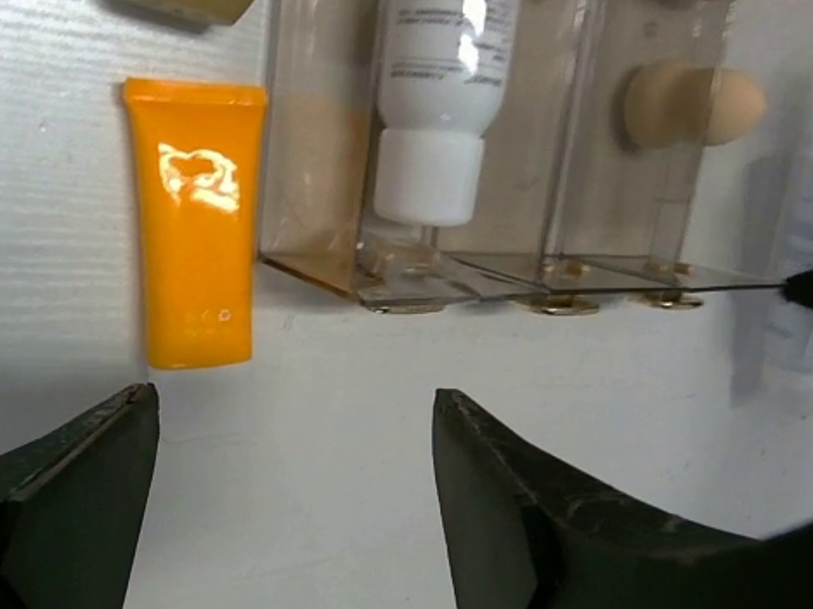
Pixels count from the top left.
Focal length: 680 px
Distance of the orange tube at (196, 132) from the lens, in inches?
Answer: 8.2 inches.
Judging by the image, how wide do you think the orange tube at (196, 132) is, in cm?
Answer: 3.6 centimetres.
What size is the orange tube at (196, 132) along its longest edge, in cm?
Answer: 8.8 centimetres.
